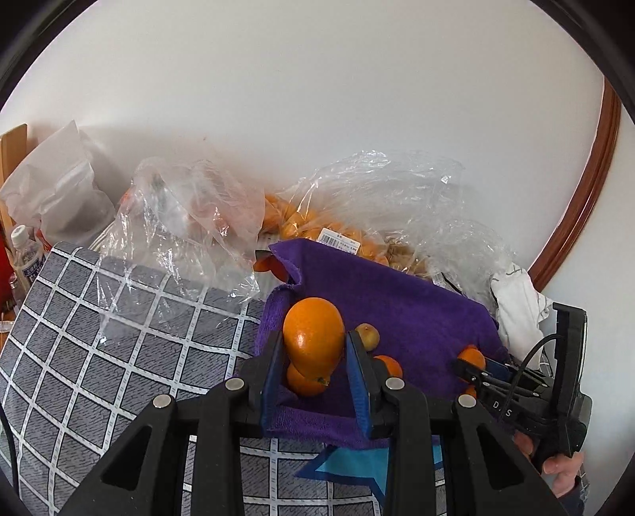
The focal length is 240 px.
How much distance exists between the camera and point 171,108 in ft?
0.909

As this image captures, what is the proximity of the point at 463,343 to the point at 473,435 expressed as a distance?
1.013 feet

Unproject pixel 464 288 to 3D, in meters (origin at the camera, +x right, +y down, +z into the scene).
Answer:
(0.259, 0.022, 0.361)

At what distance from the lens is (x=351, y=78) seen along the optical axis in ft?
0.888

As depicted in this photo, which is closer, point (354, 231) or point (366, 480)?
point (366, 480)

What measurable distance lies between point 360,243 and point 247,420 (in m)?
0.300

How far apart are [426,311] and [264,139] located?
0.354 m

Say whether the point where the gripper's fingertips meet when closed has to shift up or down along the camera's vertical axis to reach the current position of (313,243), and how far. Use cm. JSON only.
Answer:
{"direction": "up", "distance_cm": 7.4}

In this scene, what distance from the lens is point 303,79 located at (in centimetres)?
27.2

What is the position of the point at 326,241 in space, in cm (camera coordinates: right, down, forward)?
(1.7, -4.6, 33.3)

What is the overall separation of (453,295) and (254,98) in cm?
42.4

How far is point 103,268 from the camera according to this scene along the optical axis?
179 mm

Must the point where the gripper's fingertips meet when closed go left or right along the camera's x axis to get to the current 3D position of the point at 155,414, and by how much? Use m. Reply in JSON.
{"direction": "left", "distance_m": 0.050}

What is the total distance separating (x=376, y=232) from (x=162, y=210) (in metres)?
0.299

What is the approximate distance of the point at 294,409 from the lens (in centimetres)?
14.2

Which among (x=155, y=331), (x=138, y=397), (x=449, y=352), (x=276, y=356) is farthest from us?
(x=449, y=352)

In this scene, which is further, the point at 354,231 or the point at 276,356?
the point at 354,231

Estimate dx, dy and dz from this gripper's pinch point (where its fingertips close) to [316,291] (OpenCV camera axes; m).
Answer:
(0.004, -0.017, 0.148)

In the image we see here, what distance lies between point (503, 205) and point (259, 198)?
0.498 meters

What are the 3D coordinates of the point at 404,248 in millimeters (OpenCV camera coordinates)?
(146, -43, 373)

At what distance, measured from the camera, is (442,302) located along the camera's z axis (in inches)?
12.87

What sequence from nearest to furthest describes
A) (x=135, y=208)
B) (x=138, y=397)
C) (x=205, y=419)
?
(x=205, y=419) → (x=138, y=397) → (x=135, y=208)

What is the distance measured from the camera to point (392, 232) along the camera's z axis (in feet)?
1.246

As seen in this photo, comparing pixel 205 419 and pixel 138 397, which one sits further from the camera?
pixel 138 397

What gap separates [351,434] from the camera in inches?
5.80

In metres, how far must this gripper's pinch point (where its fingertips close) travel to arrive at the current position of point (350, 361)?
0.034

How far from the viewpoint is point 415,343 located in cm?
26.9
